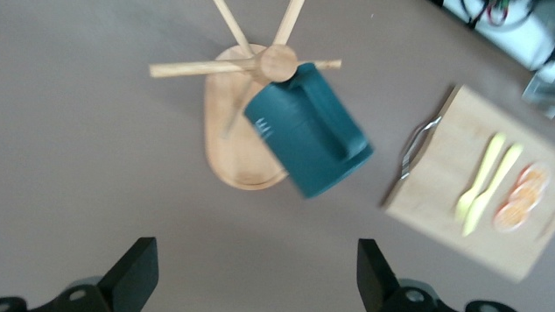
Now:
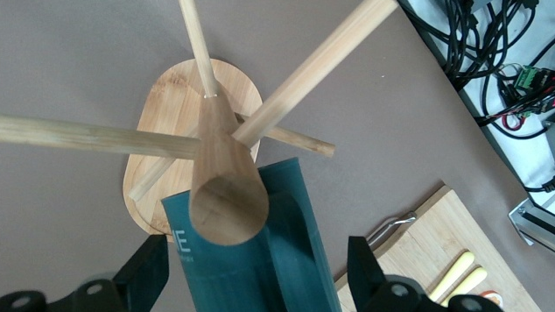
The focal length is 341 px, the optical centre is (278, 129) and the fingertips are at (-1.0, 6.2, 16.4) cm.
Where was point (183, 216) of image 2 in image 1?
[261, 103]
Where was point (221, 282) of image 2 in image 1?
[289, 134]
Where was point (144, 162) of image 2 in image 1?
[217, 128]
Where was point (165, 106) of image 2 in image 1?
[220, 89]
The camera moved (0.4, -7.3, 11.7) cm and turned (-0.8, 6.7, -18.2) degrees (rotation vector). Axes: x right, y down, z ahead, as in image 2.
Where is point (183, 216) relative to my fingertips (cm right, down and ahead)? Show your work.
Same point in image 1: (261, 103)
Lens distortion: small
With the camera's turn undone = (261, 103) rotated by (0.8, -6.7, 18.2) degrees = (231, 88)
Disparity in y = 88 - 216 = -128 px
Pixels from centre = 88 - 129 = -41 px
Depth = (focal length * move down - pixels from centre * move ahead) / disparity = (341 * (-7.3) - (-41) * 11.7) / (-128) = (-2489.3 - (-479.7)) / (-128) = -2009.6 / (-128) = 15.7 cm
Right of the camera = (x - centre x) * depth / focal length = (183 - 278) * 15.7 / 341 = -4.4 cm
Down from the camera = (y - centre y) * depth / focal length = (216 - 129) * 15.7 / 341 = 4.0 cm
From the fingertips = (right, down, depth) - fingertips = (-4.4, 4.0, 15.7) - (-1.0, 6.2, 16.4) = (-3.4, -2.2, -0.7) cm
Would the fingertips close on that exact spot? no
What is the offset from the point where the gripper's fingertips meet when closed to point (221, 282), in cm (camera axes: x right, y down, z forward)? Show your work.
Same point in image 1: (289, 134)
Lens distortion: small
With the camera's turn undone = (289, 134) rotated by (0.8, -6.7, 18.2) degrees = (248, 126)
Disparity in y = 126 - 282 = -156 px
Pixels from centre = 126 - 129 = -3 px
Depth = (focal length * move down - pixels from centre * move ahead) / disparity = (341 * (-7.3) - (-3) * 11.7) / (-156) = (-2489.3 - (-35.1)) / (-156) = -2454.2 / (-156) = 15.7 cm
Right of the camera = (x - centre x) * depth / focal length = (221 - 278) * 15.7 / 341 = -2.6 cm
Down from the camera = (y - centre y) * depth / focal length = (282 - 129) * 15.7 / 341 = 7.0 cm
From the fingertips = (right, down, depth) - fingertips = (-2.6, 7.0, 15.7) - (-1.0, 6.2, 16.4) = (-1.6, 0.8, -0.7) cm
Would the fingertips close on that exact spot? yes
